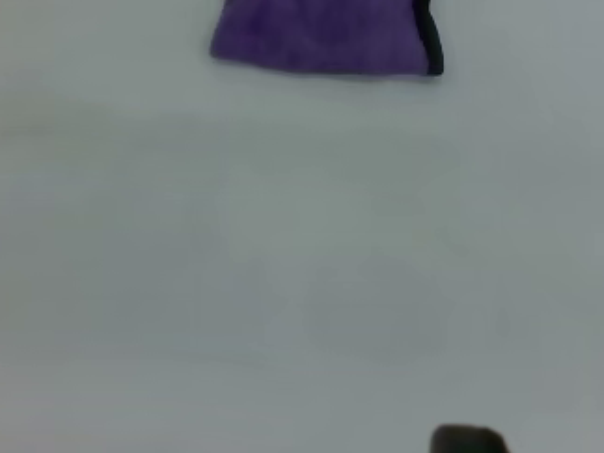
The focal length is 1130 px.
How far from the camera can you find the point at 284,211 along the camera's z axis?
0.530 metres

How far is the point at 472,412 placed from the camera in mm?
490

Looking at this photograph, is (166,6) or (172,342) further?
(166,6)

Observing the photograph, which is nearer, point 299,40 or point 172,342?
point 172,342

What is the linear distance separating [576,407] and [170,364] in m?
0.176

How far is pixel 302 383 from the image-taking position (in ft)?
1.614

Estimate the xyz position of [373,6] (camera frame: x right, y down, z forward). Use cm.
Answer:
(3.6, -11.2, 57.4)

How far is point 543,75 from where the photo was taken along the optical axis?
0.574m

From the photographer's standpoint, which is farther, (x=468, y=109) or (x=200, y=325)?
(x=468, y=109)

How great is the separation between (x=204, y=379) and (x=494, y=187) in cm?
16.7

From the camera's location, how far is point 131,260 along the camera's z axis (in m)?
0.515

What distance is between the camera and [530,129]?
1.833 ft

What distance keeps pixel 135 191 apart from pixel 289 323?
0.098 m

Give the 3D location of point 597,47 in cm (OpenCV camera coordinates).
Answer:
(15.1, -9.2, 58.4)

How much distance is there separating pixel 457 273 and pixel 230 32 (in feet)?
0.548

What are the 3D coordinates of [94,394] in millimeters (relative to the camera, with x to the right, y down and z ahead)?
(-89, 72, 485)

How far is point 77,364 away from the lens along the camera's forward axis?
1.610 feet

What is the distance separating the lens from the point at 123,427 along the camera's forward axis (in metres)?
0.479

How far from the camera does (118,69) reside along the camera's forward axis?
0.563 metres

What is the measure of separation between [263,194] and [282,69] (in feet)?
0.237

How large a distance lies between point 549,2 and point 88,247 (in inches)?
10.71
